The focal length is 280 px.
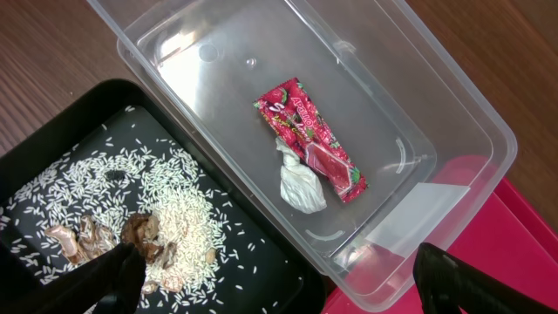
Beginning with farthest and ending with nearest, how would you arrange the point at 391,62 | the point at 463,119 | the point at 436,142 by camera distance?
the point at 436,142 → the point at 391,62 → the point at 463,119

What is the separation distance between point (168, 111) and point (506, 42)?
1.404 feet

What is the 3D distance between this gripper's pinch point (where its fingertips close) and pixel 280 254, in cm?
19.4

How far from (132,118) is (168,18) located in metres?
0.110

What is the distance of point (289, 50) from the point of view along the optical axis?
31.0cm

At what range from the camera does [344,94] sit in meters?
0.313

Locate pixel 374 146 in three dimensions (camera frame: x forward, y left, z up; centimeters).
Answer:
(31.1, -10.4, 1.3)

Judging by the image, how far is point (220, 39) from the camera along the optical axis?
0.297m

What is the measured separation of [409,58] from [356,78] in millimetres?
72

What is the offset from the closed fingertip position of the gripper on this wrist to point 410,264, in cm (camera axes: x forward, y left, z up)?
(10.4, -9.3, -4.2)

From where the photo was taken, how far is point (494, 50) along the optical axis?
14.27 inches

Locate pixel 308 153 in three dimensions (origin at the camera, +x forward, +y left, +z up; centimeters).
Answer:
(27.3, -2.7, 0.5)

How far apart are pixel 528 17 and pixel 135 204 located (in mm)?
533

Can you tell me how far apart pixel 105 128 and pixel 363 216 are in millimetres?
270

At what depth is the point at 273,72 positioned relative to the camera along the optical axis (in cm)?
30.3

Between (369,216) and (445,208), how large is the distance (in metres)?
0.088

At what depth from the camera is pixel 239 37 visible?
0.301m

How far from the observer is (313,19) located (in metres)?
0.318

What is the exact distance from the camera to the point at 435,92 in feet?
0.839

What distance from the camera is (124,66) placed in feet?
0.909

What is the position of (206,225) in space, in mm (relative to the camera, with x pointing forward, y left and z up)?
(269, 70, -64)

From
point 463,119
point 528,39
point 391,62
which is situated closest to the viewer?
point 463,119

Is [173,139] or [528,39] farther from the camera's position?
[528,39]

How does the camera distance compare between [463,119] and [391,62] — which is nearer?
[463,119]

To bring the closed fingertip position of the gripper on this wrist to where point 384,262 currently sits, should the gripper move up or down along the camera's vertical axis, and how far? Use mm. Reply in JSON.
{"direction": "down", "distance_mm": 49}

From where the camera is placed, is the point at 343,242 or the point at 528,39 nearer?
the point at 343,242

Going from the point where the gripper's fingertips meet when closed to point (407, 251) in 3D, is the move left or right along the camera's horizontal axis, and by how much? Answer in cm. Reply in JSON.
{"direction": "right", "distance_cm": 9.7}
